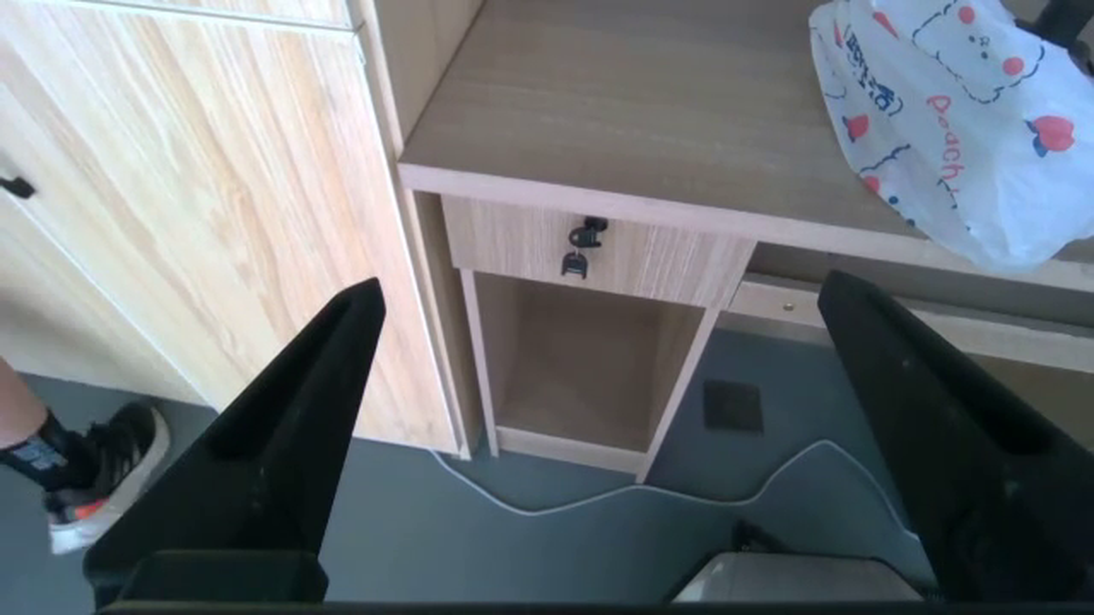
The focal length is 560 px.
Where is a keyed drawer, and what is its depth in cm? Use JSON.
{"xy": [662, 263], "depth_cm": 53.7}
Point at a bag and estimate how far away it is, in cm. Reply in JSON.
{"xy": [959, 99], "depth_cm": 38.3}
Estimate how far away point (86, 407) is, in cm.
116.7
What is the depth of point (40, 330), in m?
0.975
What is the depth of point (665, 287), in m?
0.564
